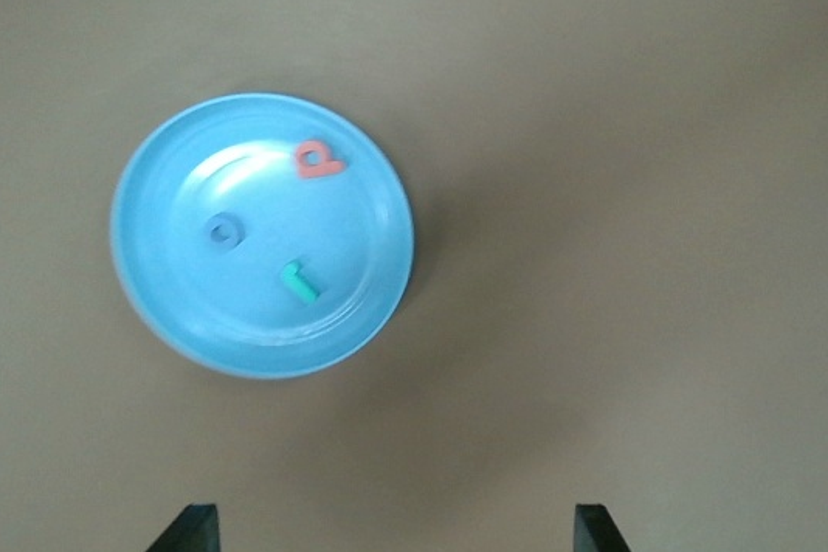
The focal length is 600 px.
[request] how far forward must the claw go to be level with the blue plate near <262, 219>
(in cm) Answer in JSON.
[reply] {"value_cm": 26.3}
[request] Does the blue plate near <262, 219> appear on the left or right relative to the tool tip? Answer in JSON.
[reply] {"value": "left"}
